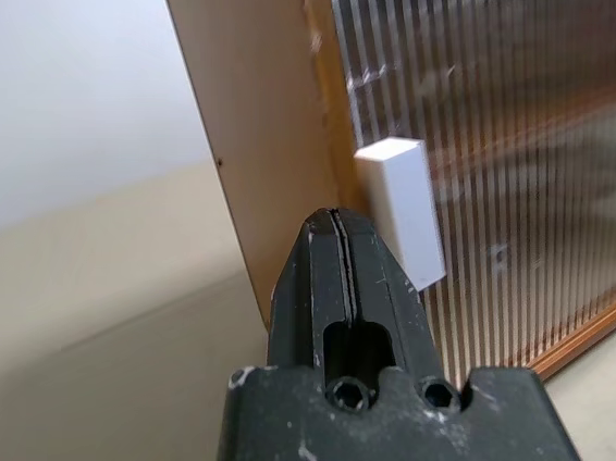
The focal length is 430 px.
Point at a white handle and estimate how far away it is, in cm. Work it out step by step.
Location: (402, 206)
Endpoints: (386, 138), (425, 287)
Apparent size = √((425 − 386)² + (287 − 138)²) = 154 px
Real size ≈ 5.4 cm
Distance from the camera = focal length × real size ÷ apparent size = 430 × 5.4 ÷ 154 = 15.1 cm
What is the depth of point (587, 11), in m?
0.182
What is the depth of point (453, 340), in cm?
20.2
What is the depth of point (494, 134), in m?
0.178
